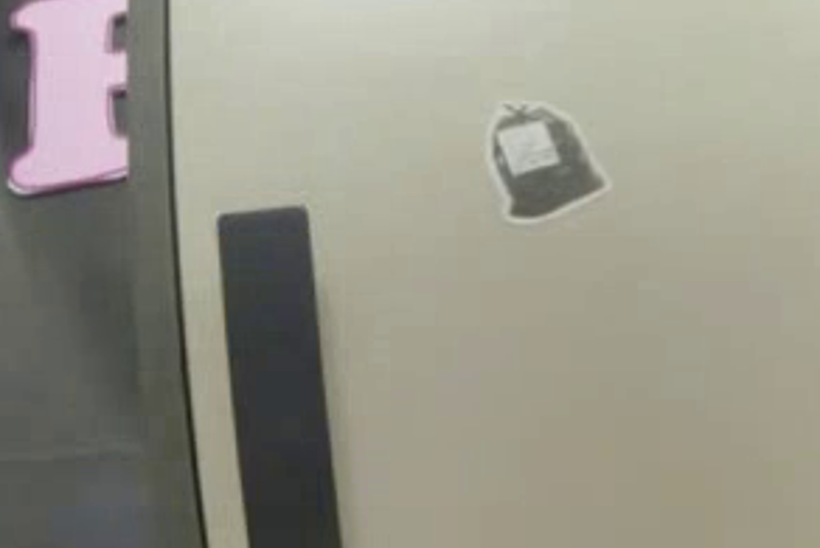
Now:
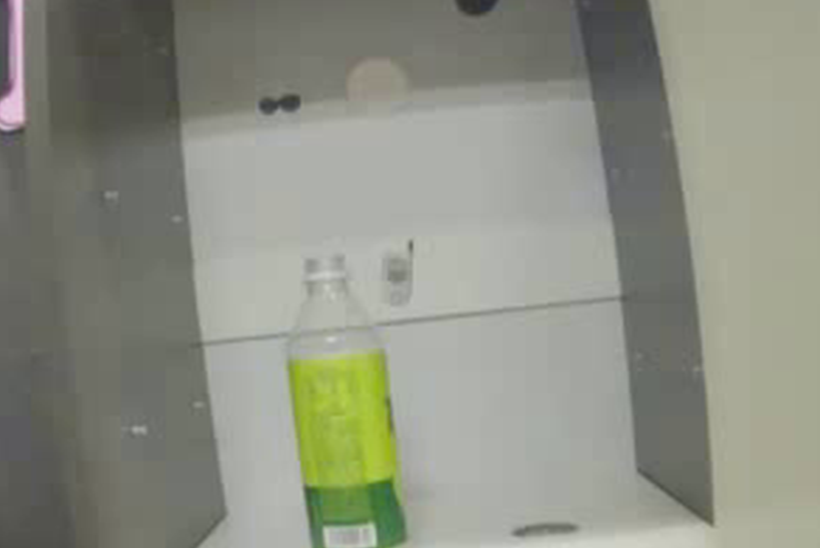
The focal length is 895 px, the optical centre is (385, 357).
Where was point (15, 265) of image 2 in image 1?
[32, 348]
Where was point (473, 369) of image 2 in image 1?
hidden
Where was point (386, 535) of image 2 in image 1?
out of view
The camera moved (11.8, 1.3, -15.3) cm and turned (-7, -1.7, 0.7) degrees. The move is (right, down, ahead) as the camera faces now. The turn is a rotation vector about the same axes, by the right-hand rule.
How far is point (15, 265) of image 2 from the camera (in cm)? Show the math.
Match in image 1: (32, 348)
Lens distortion: too large to triangulate
Depth by eye ≈ 110.9 cm
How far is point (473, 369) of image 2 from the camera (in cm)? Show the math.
Match in image 1: hidden, so can't triangulate
Depth by eye ≈ 77.4 cm
